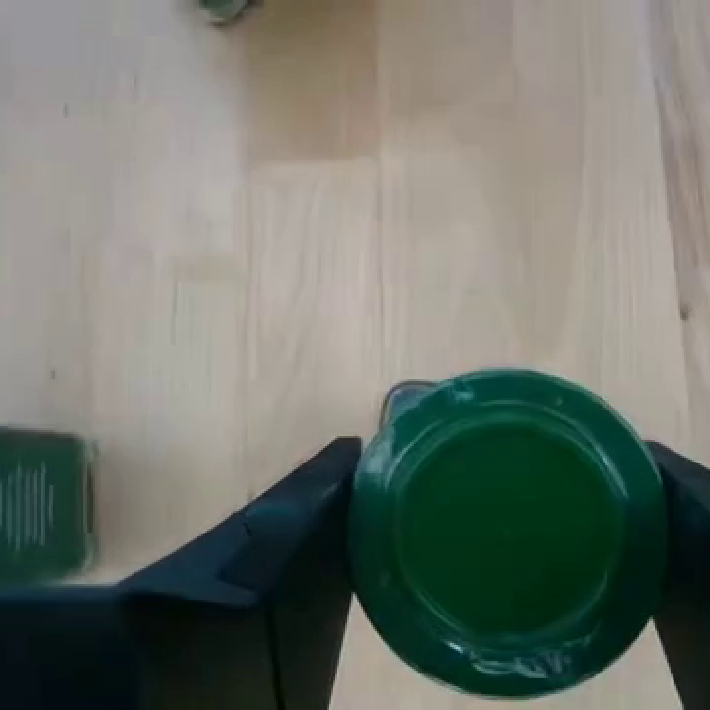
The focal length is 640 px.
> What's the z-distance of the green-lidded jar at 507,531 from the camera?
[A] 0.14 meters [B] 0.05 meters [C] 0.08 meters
C
